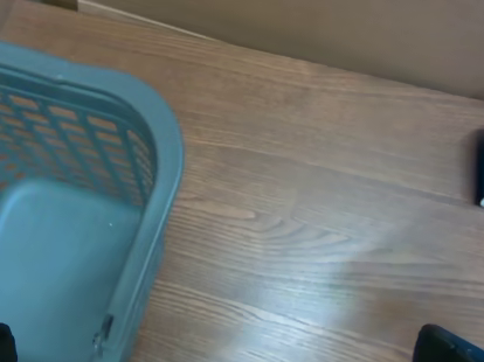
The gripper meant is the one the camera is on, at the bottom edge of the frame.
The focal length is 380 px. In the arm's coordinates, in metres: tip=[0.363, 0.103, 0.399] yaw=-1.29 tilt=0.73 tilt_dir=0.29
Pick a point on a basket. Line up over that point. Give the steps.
Basket: pixel (7, 146)
Where the gripper would land: (206, 323)
Error right in the image: about -0.225 m
Error up in the image: about 0.189 m
Image right, in the arm's axes = (cos(yaw), sin(yaw)) = (cos(-1.29), sin(-1.29)) = (0.277, -0.961)
Image up, in the arm's axes = (-sin(yaw), cos(yaw)) = (0.961, 0.277)
Move = error right * image right + error up * image up = -0.225 * (0.277, -0.961) + 0.189 * (0.961, 0.277) = (0.119, 0.269) m
Goal = tip + move = (0.363, 0.103) + (0.119, 0.269) = (0.482, 0.372) m
Length of the move = sqrt(0.119^2 + 0.269^2) = 0.294 m
Lined up to begin with (within 0.02 m)? 0.294 >= 0.02, so no
